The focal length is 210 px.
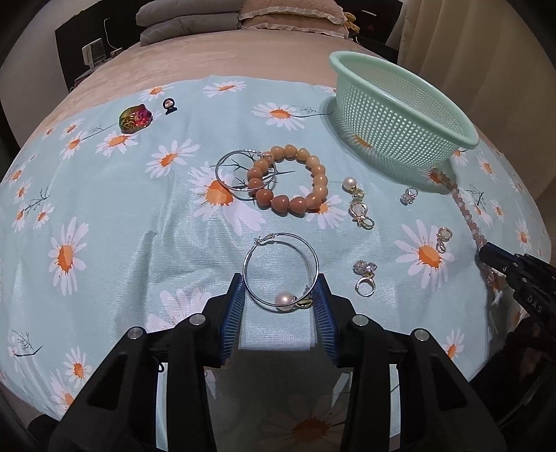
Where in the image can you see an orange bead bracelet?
(288,181)

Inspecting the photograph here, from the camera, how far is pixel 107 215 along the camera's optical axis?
13.4 cm

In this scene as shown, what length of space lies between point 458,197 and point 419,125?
12.5 cm

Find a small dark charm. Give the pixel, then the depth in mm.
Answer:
(169, 105), 211 mm

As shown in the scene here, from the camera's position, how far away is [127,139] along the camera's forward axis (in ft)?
0.632

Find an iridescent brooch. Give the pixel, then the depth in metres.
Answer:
[135,118], 0.198 metres

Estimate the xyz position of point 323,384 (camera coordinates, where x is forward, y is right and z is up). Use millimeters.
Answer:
(100, 28, -94)

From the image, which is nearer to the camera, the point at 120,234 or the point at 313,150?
the point at 120,234

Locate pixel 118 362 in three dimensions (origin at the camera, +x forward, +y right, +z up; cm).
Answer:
(4.7, -5.5, -4.7)

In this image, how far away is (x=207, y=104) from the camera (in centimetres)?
22.1

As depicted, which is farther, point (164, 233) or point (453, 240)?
point (453, 240)

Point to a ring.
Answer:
[365,287]

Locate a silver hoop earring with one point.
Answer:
[280,267]

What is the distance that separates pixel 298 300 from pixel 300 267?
0.069 ft

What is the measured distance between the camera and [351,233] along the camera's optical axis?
15.0cm

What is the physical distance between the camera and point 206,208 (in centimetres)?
14.2

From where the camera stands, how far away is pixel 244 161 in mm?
171

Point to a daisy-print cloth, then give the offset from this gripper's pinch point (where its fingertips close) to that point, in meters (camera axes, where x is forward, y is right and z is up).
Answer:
[104,216], offset (0.003, -0.141, 0.043)

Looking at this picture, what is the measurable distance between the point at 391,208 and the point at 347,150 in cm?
7.8

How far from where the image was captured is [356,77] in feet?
0.498

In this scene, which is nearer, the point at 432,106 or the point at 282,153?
the point at 282,153

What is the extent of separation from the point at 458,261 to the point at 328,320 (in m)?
0.161

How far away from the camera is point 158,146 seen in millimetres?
184
